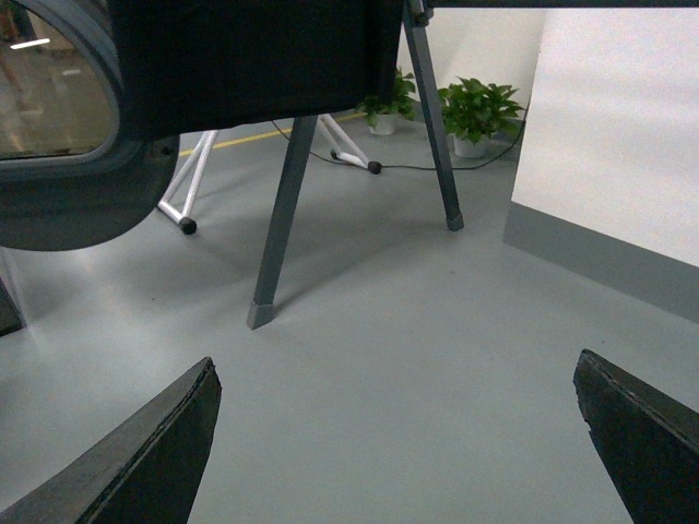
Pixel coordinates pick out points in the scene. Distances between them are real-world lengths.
From the point at (8, 302) to the point at (258, 300) it is 0.560 m.
The camera is separated from the point at (646, 414) by 0.077 m.
The estimated depth of the point at (282, 206) from the camera is 0.897 m.
From the viewpoint of this photo, the point at (63, 495) is 0.062 m away.
The camera is separated from the point at (8, 302) by 0.960 m.
